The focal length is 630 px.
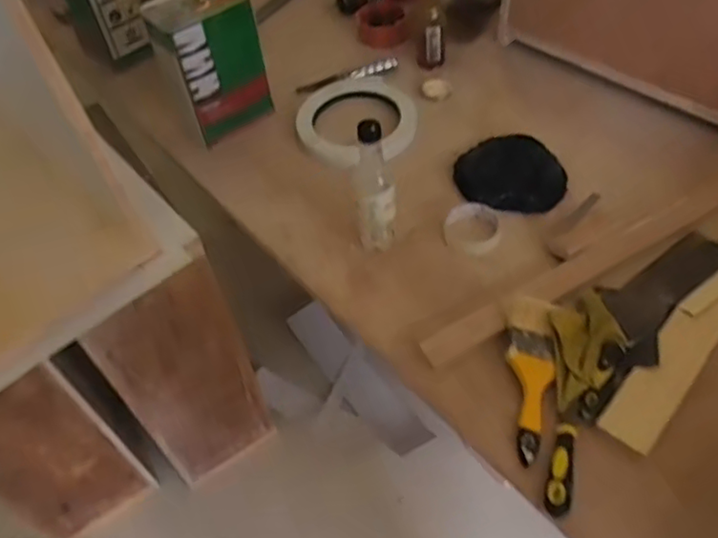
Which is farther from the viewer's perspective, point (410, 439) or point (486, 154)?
point (410, 439)

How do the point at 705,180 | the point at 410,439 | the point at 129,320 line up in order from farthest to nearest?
the point at 410,439, the point at 129,320, the point at 705,180

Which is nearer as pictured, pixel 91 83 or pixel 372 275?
pixel 372 275

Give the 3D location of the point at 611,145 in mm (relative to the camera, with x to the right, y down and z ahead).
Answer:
(398, -195, 996)

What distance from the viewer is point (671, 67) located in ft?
3.483

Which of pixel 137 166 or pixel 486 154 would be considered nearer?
pixel 486 154

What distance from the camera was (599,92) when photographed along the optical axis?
1072mm

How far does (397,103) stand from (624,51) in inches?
15.78

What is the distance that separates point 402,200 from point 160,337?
502 millimetres

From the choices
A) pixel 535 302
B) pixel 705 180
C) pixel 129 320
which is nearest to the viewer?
pixel 535 302

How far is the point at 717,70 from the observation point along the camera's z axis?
1016mm

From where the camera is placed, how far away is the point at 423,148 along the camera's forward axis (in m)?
1.078

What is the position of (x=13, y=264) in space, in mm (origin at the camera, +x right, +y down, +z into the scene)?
(-497, -6, 911)

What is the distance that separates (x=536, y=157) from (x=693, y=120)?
0.889ft

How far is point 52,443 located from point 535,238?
0.968m

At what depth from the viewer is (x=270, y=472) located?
1534 millimetres

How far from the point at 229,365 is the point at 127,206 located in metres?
0.452

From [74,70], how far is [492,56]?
87.8 centimetres

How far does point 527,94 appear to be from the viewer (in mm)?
1111

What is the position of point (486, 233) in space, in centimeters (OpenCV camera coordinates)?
(18.8, -5.3, 93.5)

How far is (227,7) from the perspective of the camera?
982 mm

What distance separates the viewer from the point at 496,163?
1.006 metres

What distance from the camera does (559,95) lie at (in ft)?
3.572
